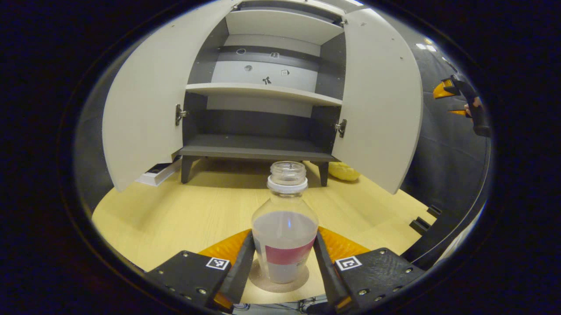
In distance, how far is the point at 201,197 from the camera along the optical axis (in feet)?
1.028

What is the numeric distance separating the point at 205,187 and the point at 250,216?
0.177m

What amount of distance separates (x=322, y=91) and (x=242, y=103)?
358 mm

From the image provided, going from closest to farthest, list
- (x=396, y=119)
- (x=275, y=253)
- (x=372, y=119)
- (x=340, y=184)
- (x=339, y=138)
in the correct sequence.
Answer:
1. (x=275, y=253)
2. (x=396, y=119)
3. (x=372, y=119)
4. (x=339, y=138)
5. (x=340, y=184)

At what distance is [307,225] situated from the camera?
4.17 inches

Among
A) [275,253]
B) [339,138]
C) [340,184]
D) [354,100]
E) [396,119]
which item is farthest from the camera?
[340,184]

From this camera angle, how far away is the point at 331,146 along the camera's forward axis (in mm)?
430

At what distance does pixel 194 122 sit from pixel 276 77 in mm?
428

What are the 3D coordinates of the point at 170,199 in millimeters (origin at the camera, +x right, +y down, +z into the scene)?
(-292, 117, 273)

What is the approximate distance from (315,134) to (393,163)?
1.237 ft

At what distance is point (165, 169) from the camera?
0.345 m

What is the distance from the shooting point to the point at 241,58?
46.3 centimetres

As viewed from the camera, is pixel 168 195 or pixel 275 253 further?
pixel 168 195

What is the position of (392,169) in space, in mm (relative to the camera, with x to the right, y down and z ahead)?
(221, 21, 214)

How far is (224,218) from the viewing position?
265mm

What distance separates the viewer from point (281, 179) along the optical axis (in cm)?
11.0

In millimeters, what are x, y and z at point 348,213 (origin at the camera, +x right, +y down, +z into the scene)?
(186, 165, 327)

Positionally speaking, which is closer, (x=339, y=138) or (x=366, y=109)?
(x=366, y=109)

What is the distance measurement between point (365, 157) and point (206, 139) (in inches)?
19.56

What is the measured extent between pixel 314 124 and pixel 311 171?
0.736 feet

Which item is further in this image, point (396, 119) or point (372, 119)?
point (372, 119)

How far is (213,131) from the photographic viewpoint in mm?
541

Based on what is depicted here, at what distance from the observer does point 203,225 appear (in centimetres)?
23.0
